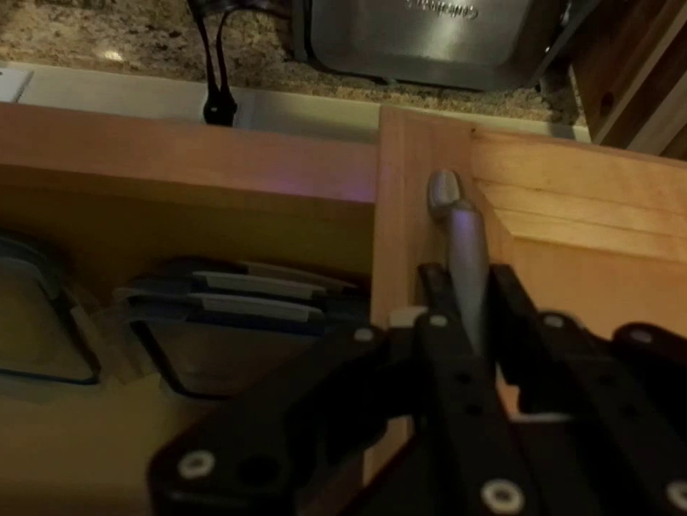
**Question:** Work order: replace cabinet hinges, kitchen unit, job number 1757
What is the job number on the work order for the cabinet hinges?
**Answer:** Job number 1757

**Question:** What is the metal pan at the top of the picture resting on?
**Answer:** The metal pan is resting on a speckled granite-look countertop.

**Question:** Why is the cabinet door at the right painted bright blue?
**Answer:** The cabinet door isn't blue; it is a light, warm-toned wood.

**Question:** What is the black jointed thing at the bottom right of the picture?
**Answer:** A robot gripper

**Question:** Which has the larger distance to the camera, the bar handle at (466, 236) or point (43, 438)?
**Answer:** Point (43, 438)

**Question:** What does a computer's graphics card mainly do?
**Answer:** It produces the images that are shown on the screen.

